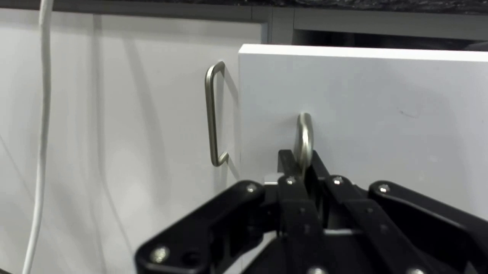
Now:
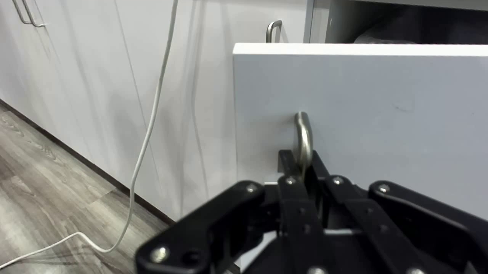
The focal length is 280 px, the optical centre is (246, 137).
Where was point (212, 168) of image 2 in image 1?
hidden
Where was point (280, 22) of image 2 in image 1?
[221, 64]
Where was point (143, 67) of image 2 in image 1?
[20, 129]
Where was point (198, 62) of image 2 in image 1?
[104, 121]
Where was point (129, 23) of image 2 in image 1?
out of view
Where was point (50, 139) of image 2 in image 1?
out of view
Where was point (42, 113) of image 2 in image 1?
out of view
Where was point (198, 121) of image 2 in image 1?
[117, 195]
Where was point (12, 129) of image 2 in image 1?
out of view
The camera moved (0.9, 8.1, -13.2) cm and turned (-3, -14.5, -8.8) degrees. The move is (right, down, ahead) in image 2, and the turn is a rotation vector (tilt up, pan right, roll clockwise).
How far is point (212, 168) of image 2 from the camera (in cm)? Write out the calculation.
In image 1: hidden, so can't triangulate
Depth ≈ 67.7 cm
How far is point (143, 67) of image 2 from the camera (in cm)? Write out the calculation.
In image 1: (20, 129)
Lens distortion: small
Without the rotation = (20, 129) rotated by (3, 14.5, 8.8) degrees = (122, 92)
Disparity in y = 92 − 67 = 25 px
Pixels from centre = 92 − 137 = -45 px
Depth = (focal length × move down − pixels from centre × move ahead) ÷ disparity = (280 × 8.1 − (-45) × (-13.2)) ÷ 25 = (2268 − 594) ÷ 25 = 1674 ÷ 25 = 67.0 cm
